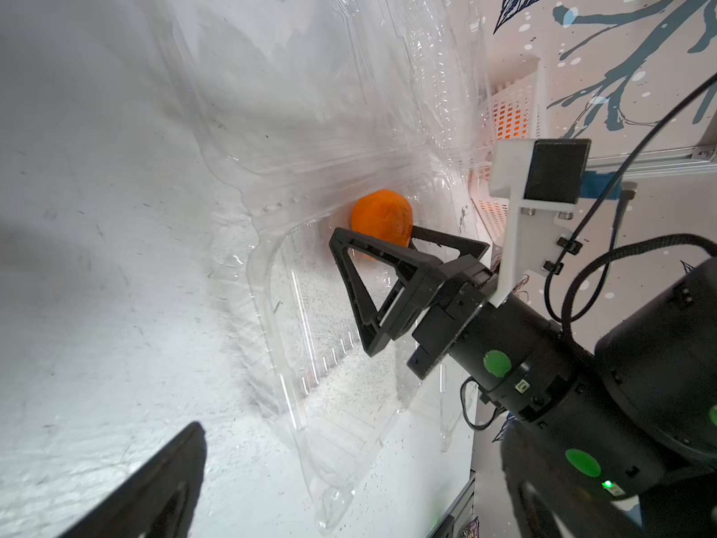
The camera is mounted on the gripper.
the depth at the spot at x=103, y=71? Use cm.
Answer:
11.7
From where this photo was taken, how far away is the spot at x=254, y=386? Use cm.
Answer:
18.8
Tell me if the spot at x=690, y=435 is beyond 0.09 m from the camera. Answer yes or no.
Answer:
Yes
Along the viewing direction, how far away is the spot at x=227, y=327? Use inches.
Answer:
6.7
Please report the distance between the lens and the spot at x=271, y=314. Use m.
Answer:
0.196
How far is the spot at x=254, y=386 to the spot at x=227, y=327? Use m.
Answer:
0.043
